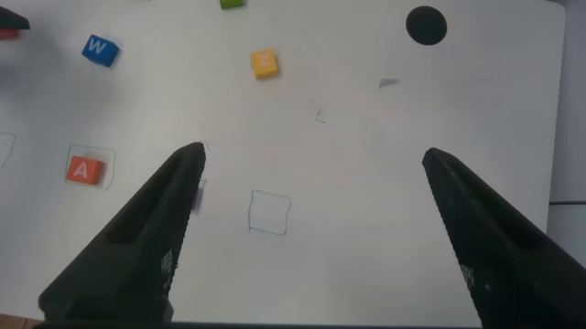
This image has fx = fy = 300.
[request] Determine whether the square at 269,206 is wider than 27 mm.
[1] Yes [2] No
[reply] [1] Yes
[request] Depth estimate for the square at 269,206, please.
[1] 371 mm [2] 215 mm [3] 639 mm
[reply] [1] 371 mm
